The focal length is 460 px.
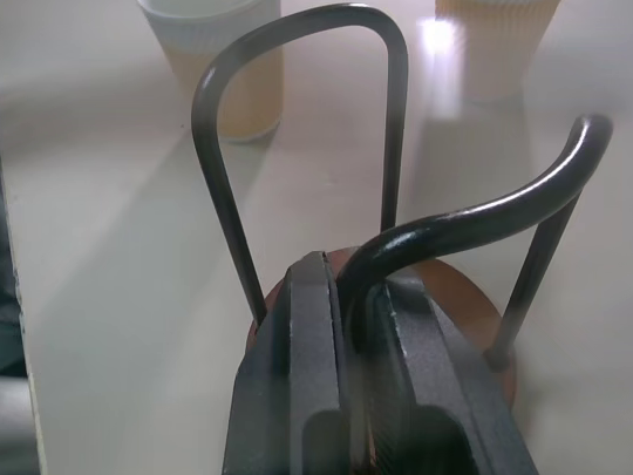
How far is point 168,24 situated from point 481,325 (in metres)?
0.20

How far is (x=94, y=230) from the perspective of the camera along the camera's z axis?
0.25m

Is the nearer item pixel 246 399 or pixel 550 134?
pixel 246 399

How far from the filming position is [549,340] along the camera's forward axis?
0.20m

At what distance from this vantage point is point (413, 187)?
10.08 inches

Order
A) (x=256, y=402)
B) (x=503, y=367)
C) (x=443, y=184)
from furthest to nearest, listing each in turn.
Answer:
(x=443, y=184)
(x=503, y=367)
(x=256, y=402)

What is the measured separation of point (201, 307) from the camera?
22.3 centimetres

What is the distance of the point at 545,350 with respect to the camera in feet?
0.65

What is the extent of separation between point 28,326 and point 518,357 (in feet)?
0.75

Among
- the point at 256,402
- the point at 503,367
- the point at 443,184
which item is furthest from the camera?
the point at 443,184

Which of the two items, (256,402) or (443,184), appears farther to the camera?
(443,184)

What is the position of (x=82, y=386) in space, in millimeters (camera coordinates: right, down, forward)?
(-106, 67, 206)

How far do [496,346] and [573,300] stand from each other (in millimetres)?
54

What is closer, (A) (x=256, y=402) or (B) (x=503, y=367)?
(A) (x=256, y=402)

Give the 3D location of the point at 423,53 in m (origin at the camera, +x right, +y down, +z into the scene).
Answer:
(0.074, -0.127, 0.318)

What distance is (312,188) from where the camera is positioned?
0.26m

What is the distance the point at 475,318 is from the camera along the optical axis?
183 millimetres

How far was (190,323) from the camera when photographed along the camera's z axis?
0.719ft

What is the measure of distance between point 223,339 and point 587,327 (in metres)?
0.16

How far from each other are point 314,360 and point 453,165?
0.22m

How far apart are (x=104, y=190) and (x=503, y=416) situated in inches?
10.32

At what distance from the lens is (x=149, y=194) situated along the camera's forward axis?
0.27 meters

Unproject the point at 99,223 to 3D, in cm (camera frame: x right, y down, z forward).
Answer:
(-12.3, -0.8, 25.7)
